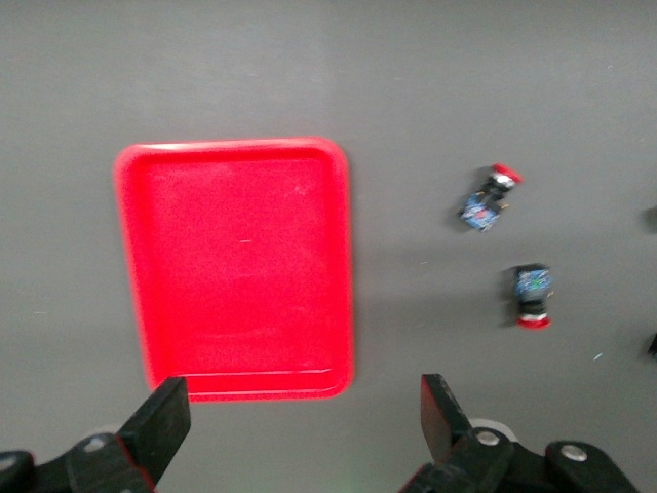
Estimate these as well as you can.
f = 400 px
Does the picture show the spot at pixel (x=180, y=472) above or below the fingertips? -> below
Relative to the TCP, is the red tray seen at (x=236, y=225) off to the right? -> no
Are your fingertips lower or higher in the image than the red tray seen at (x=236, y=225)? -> lower
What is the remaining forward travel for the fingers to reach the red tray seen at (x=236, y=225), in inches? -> about 13.4in
